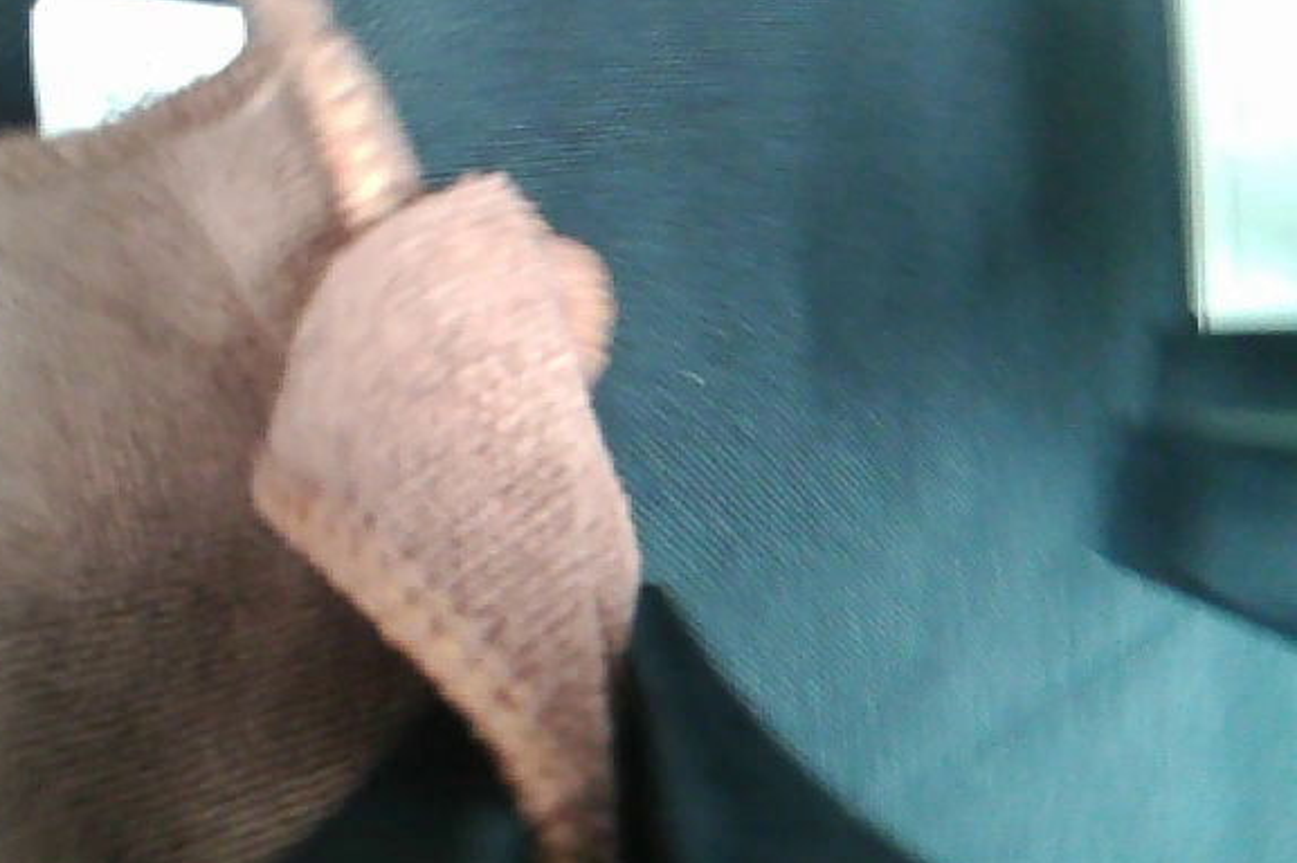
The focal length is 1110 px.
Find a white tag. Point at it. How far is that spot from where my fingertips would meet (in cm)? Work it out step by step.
Where the fingertips would meet: at (572, 667), depth: about 12.1 cm
White tag: at (129, 52), depth: about 14.8 cm
Ahead = object depth - fingertip depth = 14.8 - 12.1 = 2.7 cm
Right of the fingertips: about -5.9 cm
Down from the fingertips: about -7.4 cm
Distance = sqrt(ahead^2 + right^2 + down^2) = sqrt(2.7^2 + (-5.9)^2 + (-7.4)^2) = 9.8 cm
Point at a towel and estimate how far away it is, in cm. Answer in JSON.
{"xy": [109, 538], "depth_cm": 13.8}
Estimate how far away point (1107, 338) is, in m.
0.32
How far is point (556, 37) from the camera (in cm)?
19.1
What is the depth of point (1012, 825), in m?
0.30
